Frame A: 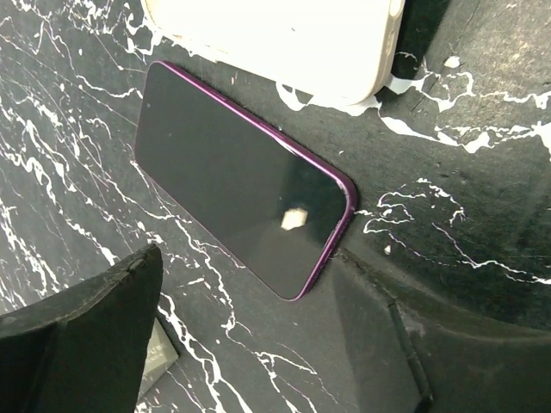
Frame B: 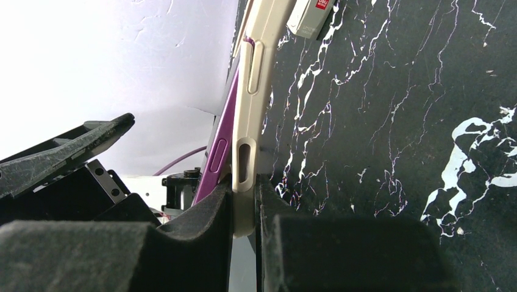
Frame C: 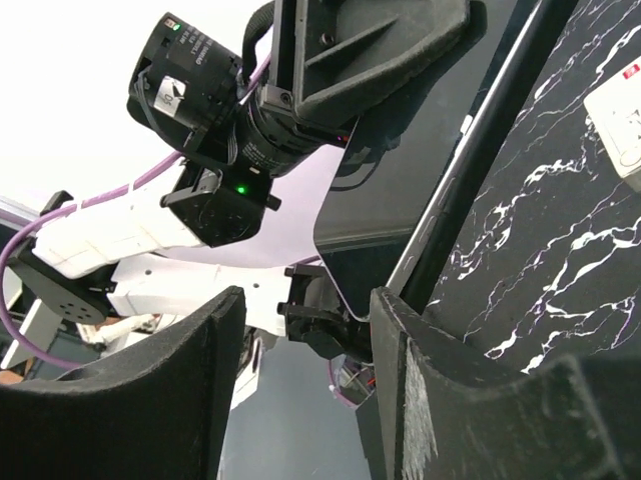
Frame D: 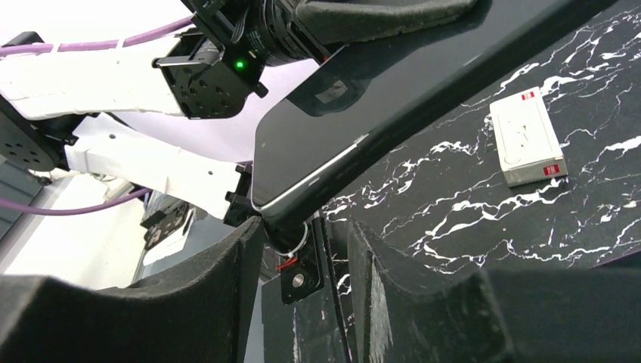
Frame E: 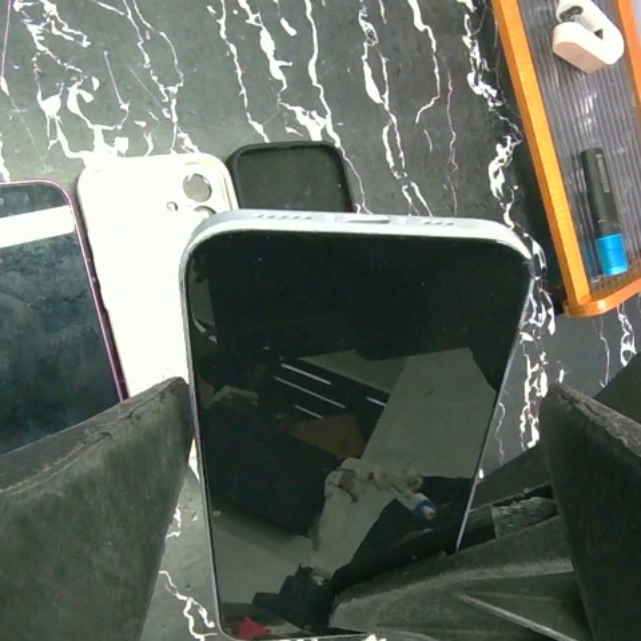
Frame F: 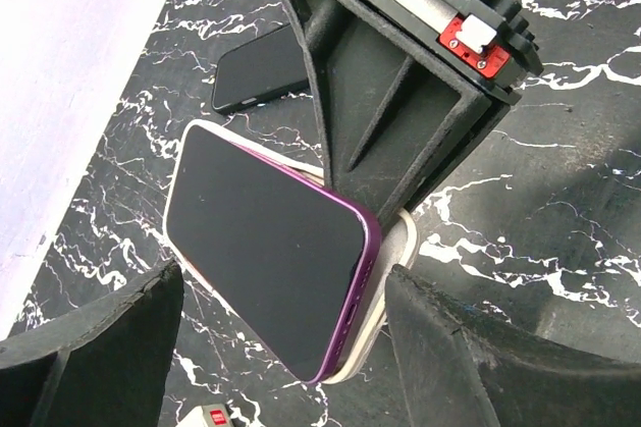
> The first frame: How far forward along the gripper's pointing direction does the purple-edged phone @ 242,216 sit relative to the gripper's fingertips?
4.4 centimetres
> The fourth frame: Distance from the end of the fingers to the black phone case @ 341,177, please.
3.8 centimetres
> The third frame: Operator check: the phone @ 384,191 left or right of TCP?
Right
